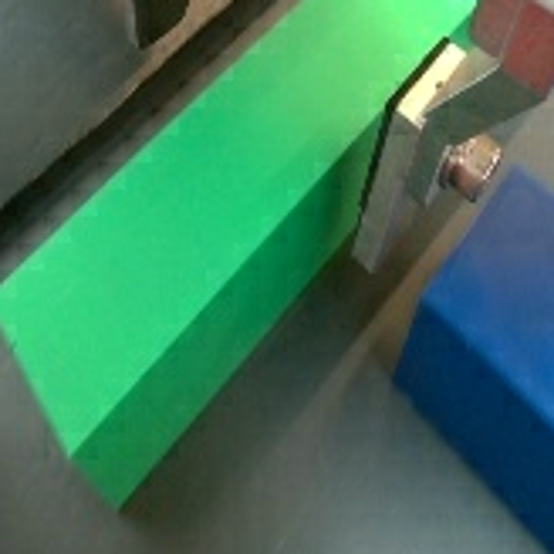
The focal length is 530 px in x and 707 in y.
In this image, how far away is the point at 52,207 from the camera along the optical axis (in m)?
0.17

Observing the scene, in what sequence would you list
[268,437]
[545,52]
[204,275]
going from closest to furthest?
[545,52] → [204,275] → [268,437]

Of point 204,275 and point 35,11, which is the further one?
point 35,11

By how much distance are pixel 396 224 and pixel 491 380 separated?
3.8 centimetres

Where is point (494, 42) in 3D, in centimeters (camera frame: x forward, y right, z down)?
(9.8, 3.9, -3.2)

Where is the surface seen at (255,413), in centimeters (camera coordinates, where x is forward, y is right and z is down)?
(14.4, -0.6, 2.7)

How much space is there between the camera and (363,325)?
0.504 ft

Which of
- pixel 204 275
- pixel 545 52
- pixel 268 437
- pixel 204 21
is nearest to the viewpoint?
pixel 545 52

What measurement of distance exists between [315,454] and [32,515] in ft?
0.24

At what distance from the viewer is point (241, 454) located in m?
0.14

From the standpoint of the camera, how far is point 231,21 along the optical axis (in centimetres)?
20.3

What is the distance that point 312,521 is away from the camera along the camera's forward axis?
0.13 metres

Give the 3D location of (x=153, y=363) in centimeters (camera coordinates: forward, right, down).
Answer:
(10.9, -2.6, 1.3)

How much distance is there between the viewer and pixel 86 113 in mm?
169

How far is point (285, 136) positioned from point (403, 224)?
36 mm

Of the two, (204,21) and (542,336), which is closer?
(542,336)

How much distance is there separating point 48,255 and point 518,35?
4.02 inches

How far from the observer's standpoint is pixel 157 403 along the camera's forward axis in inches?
4.72

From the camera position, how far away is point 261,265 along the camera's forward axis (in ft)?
0.42

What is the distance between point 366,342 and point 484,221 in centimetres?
4.3

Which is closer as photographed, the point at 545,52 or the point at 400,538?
the point at 545,52

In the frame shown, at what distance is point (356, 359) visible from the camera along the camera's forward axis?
0.15 metres

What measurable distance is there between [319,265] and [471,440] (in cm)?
5.3
